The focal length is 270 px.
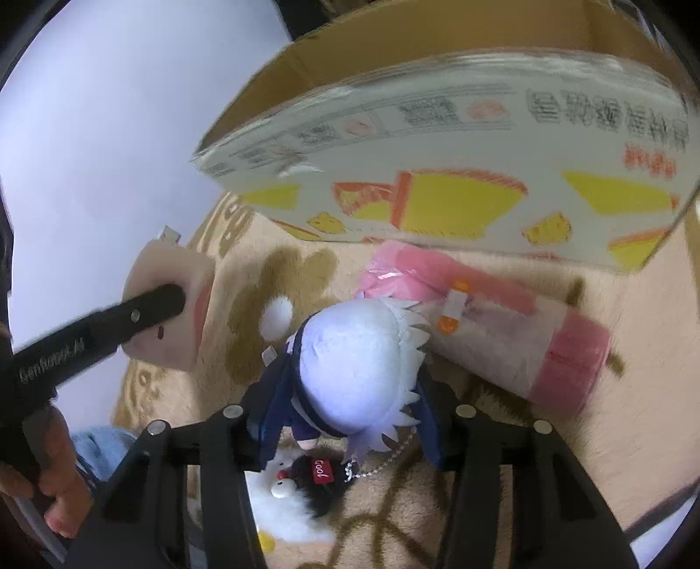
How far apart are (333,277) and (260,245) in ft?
0.315

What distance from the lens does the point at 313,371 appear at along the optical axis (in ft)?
0.335

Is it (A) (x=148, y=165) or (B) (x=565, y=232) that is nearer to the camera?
(B) (x=565, y=232)

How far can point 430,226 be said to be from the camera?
0.425ft

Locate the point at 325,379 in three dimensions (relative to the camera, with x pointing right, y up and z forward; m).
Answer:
(-0.009, -0.034, 0.100)

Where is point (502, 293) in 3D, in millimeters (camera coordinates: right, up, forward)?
(71, -2, 110)

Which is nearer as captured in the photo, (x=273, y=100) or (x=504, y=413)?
(x=504, y=413)

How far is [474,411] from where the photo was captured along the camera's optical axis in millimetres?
73

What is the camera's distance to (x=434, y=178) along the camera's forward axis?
93mm

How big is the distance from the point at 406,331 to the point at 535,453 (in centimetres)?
6.7

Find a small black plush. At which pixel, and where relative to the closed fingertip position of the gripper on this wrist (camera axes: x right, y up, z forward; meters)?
(320,476), offset (-0.016, -0.058, -0.016)

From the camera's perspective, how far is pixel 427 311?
123 millimetres

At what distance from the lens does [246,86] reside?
0.143m

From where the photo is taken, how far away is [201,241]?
1.120 feet

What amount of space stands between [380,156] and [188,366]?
164mm

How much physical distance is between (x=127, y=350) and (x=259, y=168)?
0.131 meters

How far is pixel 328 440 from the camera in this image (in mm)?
138

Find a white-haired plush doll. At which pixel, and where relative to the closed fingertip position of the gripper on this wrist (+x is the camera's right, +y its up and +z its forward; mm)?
(358, 367), offset (3, 8, -32)

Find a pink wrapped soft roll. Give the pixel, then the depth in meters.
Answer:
(491,323), 0.105 meters

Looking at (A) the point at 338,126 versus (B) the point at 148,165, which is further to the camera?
(B) the point at 148,165
